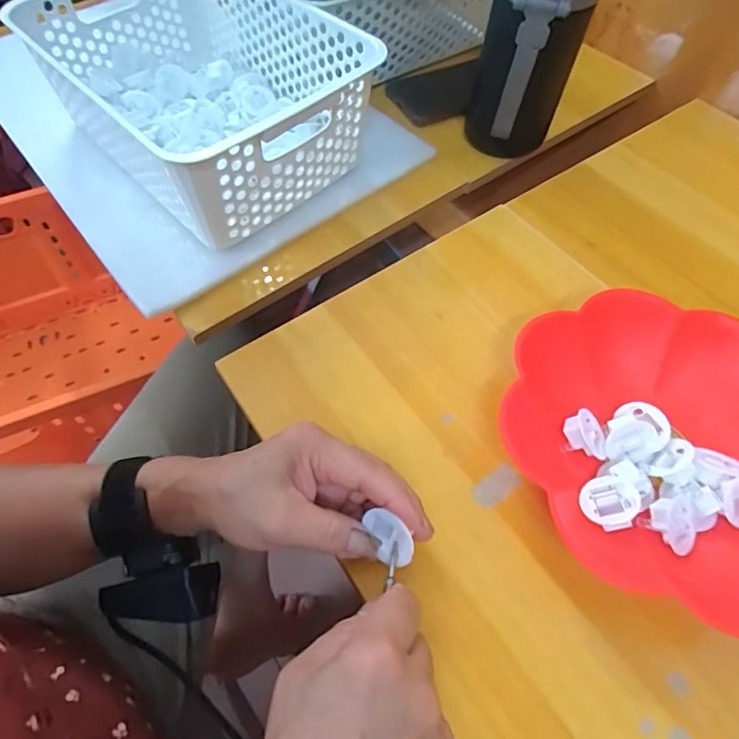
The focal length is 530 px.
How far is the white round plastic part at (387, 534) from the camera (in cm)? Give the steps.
Opposite edges: (375, 508), (404, 567)
True size ≈ 3.6 cm
Apparent size = sqrt((404 - 375)^2 + (567 - 508)^2) = 66 px
Depth = focal length * true size / apparent size = 530 * 3.6 / 66 = 28.9 cm
